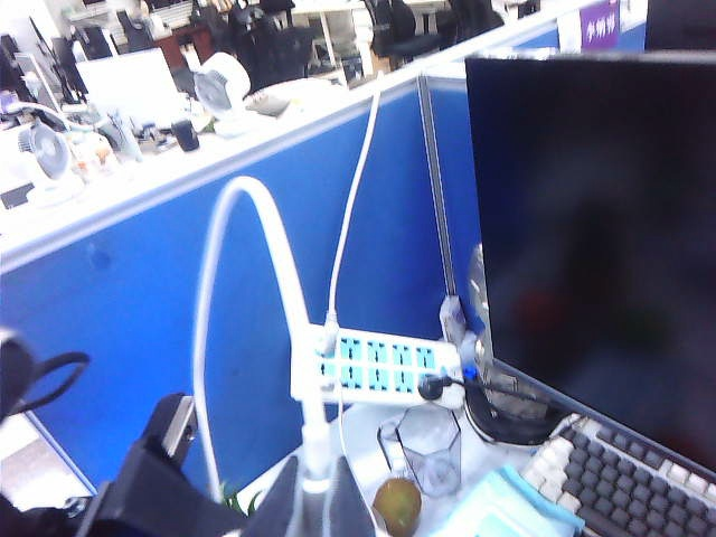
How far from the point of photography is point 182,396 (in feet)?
0.665

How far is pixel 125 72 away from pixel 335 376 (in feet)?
6.644

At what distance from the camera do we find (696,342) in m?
0.387

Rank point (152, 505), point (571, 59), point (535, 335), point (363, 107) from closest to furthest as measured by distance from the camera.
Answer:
point (152, 505) → point (571, 59) → point (535, 335) → point (363, 107)

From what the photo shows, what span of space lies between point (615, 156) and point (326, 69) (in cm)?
304.9

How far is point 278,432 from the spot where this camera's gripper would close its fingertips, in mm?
685

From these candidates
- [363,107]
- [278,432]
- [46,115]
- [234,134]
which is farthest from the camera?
[46,115]

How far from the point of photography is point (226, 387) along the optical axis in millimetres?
655

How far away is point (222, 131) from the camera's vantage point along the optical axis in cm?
219.2

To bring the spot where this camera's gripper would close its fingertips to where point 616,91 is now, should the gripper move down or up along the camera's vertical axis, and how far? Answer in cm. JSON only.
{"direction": "up", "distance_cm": 15.1}

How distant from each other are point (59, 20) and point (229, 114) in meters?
4.489

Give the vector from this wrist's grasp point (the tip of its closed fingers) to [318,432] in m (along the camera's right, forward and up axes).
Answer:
(0.000, 0.000, 0.006)

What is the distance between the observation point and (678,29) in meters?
0.549

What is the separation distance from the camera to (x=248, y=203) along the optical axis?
58.8 cm

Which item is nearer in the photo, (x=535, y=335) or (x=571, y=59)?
(x=571, y=59)

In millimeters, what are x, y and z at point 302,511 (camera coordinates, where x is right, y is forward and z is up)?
(-11, 90, -43)

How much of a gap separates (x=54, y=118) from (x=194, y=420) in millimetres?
2656

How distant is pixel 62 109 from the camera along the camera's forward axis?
2382 mm

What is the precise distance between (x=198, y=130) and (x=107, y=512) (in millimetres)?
2348

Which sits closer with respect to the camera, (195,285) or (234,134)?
(195,285)

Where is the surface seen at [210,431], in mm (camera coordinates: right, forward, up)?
(-200, 665, -214)

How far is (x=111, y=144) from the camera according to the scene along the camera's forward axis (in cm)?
218.5

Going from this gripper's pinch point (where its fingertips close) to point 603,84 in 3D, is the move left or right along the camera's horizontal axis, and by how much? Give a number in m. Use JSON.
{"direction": "right", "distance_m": 0.166}

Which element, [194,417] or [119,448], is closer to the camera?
[194,417]

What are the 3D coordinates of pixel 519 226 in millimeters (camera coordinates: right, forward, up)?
(139, 457, 36)

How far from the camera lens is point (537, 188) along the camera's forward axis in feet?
1.378

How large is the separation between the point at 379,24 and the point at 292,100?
6.629ft
